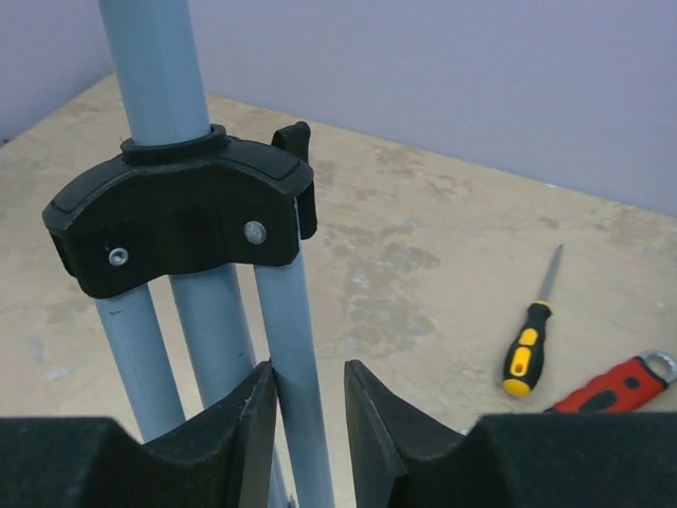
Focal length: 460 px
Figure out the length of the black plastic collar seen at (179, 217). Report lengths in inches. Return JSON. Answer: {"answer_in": 2.3}
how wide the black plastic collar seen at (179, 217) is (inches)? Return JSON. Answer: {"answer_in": 1.2}
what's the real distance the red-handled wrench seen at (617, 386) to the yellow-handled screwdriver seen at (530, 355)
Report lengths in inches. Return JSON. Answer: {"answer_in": 3.0}
